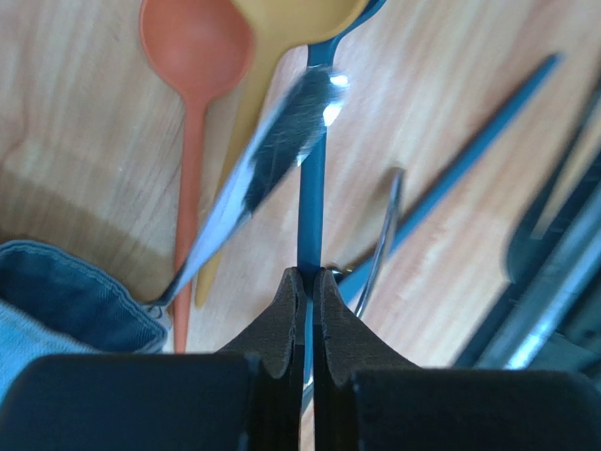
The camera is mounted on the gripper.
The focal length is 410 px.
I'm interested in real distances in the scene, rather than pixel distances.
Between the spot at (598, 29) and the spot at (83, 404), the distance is 245 mm.
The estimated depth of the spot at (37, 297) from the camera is 175 mm.
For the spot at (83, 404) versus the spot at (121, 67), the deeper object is the spot at (121, 67).
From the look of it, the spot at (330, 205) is 196 mm from the camera.
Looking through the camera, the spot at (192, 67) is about 162 mm away.
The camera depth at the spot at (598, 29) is 186 mm.
